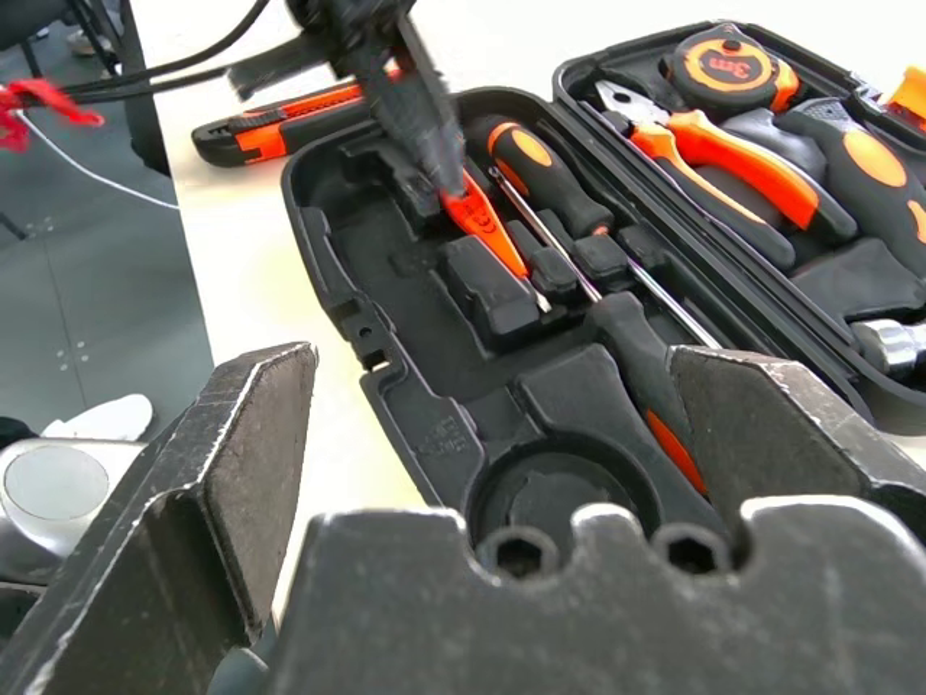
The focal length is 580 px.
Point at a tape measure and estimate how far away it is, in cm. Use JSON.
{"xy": [721, 71], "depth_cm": 28.5}
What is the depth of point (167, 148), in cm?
32.7
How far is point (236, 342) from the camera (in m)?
0.235
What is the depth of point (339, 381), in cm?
22.1
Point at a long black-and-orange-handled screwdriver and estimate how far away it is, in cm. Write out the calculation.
Location: (536, 170)
Endpoints: (523, 194), (559, 157)
Span in pixels = sqrt((559 - 523)**2 + (194 - 157)**2) = 52 px
Physical span ~ 2.3 cm
Distance = focal length * physical span / span in pixels = 580 * 2.3 / 52 = 25.7 cm
